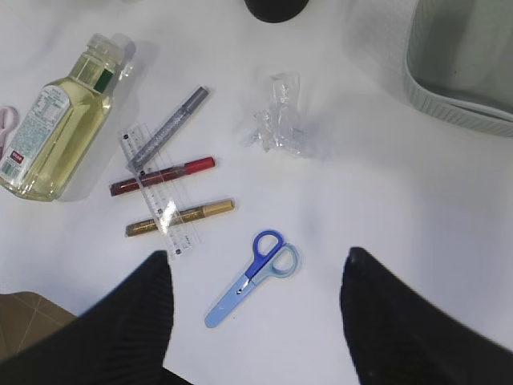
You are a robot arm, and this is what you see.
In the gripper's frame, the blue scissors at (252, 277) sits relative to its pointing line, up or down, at 19.6 centimeters down.
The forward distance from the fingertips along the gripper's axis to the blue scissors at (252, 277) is 23.6 centimeters.
